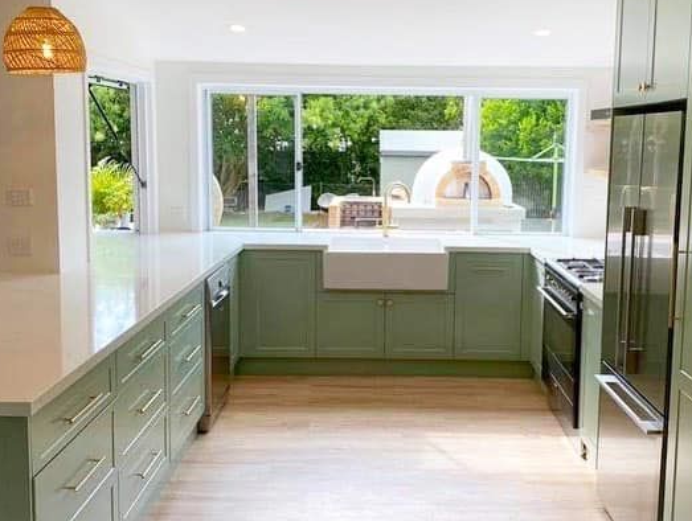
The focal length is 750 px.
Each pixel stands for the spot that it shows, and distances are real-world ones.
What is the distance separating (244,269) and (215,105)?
145 centimetres

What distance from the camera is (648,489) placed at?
2665 mm

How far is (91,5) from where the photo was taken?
424 centimetres

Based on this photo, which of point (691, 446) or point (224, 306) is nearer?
point (691, 446)

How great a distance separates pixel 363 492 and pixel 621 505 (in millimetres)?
1117

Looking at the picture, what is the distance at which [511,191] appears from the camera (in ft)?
19.1

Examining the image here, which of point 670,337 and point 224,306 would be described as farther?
point 224,306

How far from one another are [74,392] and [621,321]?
78.1 inches

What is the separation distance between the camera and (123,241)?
5245 mm

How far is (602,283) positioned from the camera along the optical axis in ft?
11.4

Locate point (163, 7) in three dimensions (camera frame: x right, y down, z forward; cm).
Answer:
(-113, -158, 472)

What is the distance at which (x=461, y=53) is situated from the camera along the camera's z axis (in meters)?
5.26

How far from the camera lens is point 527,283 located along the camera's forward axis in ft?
16.3

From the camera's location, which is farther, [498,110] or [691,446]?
[498,110]

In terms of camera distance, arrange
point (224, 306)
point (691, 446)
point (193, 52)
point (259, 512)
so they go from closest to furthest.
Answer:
point (691, 446) < point (259, 512) < point (224, 306) < point (193, 52)

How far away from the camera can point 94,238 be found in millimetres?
5218

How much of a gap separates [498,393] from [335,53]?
8.58ft

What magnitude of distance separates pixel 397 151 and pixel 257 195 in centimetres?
114

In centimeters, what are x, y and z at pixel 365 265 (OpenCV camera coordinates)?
(13, 3, 500)

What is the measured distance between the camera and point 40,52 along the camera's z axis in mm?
2990

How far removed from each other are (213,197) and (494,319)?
7.70 feet

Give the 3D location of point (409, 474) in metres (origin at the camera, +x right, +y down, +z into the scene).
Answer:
(0.31, 1.02, 3.63)

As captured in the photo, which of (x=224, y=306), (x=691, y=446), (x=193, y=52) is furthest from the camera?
(x=193, y=52)
